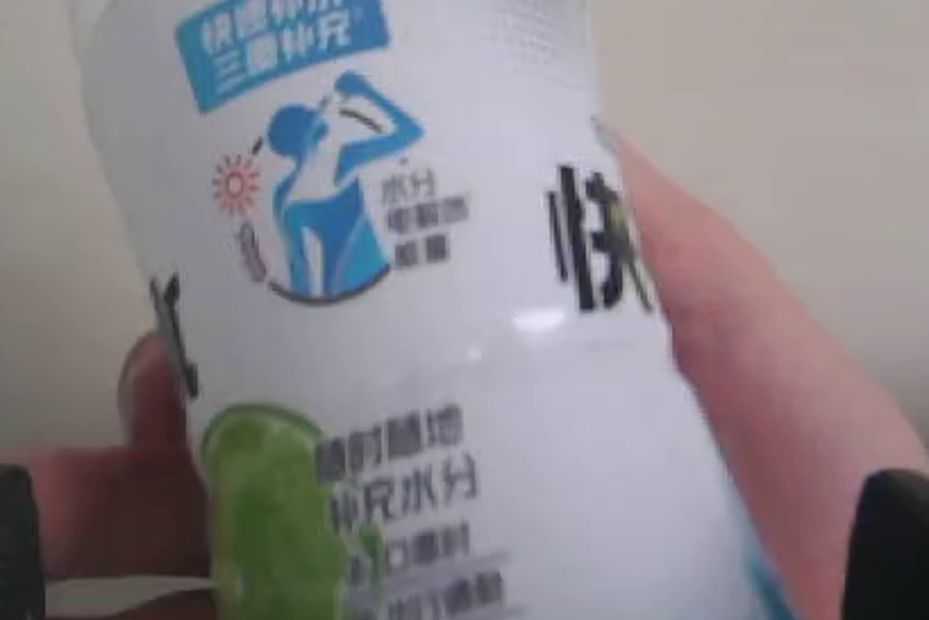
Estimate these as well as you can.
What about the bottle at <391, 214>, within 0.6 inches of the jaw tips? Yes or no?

No

